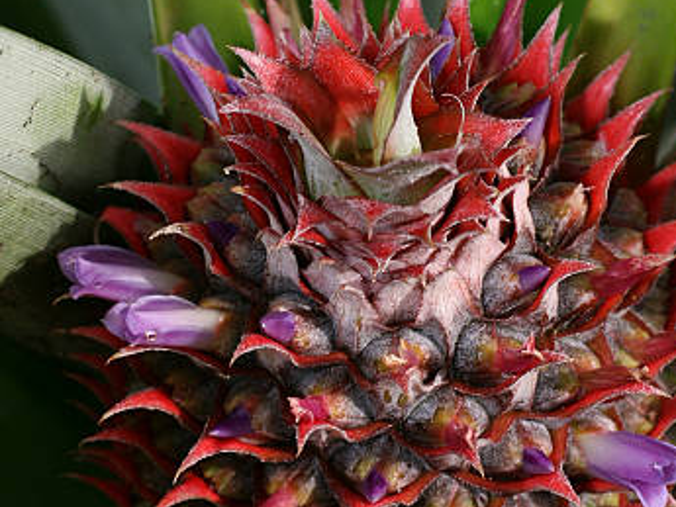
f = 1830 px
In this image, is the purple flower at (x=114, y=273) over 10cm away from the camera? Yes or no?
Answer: Yes
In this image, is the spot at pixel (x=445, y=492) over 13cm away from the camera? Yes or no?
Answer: Yes
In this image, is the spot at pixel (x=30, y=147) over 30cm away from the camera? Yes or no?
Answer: No
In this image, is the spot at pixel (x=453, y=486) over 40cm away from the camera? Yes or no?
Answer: No
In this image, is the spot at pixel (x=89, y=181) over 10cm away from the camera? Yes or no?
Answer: Yes
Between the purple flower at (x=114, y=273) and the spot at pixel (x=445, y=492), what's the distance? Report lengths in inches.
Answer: 2.0in
